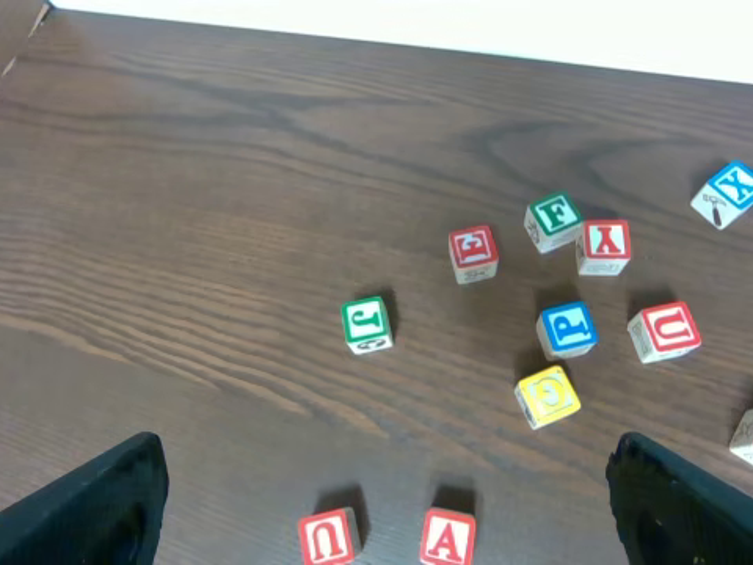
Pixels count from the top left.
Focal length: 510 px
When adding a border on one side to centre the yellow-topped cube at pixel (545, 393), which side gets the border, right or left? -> Right.
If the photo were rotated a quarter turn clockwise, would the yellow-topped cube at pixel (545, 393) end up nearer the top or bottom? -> Bottom.
